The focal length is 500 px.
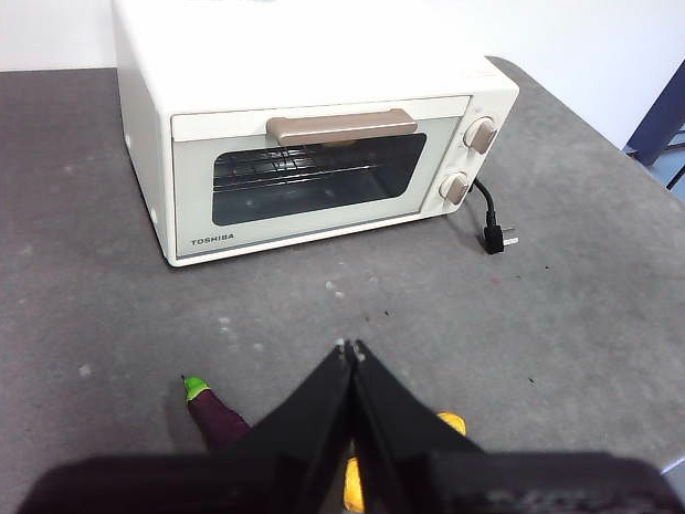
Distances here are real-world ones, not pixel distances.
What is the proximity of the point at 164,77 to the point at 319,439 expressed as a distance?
1.220 feet

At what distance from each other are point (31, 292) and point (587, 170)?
2.667 feet

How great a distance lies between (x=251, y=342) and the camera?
48.5cm

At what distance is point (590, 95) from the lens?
1377 mm

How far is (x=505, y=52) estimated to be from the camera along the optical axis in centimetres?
109.1

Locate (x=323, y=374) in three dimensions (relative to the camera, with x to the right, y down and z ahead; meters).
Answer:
(-0.004, 0.025, 0.108)

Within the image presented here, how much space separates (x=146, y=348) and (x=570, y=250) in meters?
0.551

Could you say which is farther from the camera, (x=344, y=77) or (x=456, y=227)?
(x=456, y=227)

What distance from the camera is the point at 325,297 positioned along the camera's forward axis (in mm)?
541

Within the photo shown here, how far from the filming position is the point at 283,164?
0.460 meters

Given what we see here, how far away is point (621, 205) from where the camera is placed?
2.604 ft

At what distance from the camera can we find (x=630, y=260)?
0.702 m

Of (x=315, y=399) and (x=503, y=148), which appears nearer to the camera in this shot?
(x=315, y=399)

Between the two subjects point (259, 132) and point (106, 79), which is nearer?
point (259, 132)

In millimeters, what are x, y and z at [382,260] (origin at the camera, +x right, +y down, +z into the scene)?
(48, 4, 598)

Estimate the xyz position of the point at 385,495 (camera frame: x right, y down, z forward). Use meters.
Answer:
(0.007, 0.039, 0.081)

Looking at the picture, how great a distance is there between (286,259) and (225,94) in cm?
21.9

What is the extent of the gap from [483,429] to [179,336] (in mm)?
299

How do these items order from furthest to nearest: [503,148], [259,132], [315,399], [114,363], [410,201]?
[503,148] > [410,201] > [114,363] > [259,132] > [315,399]

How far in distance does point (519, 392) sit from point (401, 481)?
0.488 metres

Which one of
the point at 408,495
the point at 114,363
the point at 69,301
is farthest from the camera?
the point at 69,301

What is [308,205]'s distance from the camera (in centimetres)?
52.0

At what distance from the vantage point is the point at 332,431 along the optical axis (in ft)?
0.302
